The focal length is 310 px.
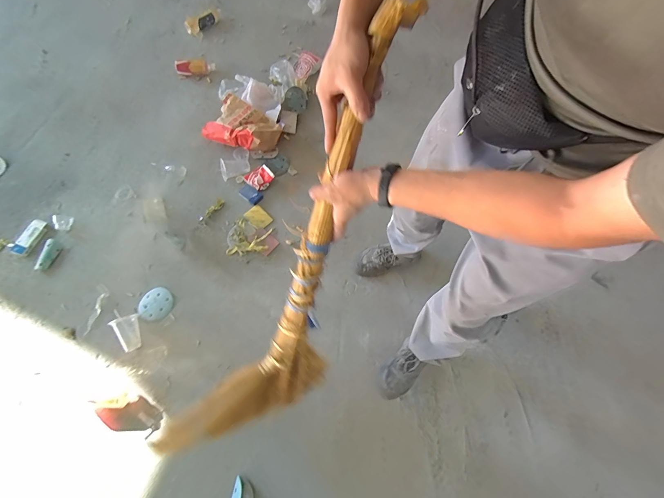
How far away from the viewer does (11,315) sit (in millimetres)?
1009

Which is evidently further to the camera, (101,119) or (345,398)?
(101,119)

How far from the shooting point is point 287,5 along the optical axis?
5.633 feet

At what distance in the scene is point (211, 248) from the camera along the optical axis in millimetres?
1164

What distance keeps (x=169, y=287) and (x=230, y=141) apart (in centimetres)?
62.8

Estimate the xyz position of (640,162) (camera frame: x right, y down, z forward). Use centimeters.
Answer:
(22.6, -6.4, 23.4)

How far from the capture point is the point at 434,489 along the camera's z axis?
934 mm

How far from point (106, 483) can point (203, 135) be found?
124.5 centimetres

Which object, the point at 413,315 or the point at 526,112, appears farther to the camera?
the point at 413,315

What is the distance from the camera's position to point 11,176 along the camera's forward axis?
1.17 m

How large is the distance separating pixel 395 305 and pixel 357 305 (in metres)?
0.14

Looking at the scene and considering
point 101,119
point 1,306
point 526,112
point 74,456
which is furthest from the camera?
point 101,119

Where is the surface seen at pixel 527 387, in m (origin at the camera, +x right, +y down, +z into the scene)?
(0.642, 0.454, 1.053)

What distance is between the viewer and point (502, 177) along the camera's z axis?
0.37 meters

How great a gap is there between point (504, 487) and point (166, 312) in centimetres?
118.1

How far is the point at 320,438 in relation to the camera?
3.194 ft

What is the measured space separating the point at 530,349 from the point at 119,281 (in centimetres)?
145.6

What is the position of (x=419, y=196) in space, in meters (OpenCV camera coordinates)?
(0.115, -0.070, 0.412)

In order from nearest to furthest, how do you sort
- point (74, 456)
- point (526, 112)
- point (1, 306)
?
point (526, 112) → point (74, 456) → point (1, 306)

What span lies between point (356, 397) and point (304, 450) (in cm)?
22.0

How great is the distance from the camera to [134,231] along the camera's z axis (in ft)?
3.74

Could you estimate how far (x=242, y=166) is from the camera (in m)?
1.32
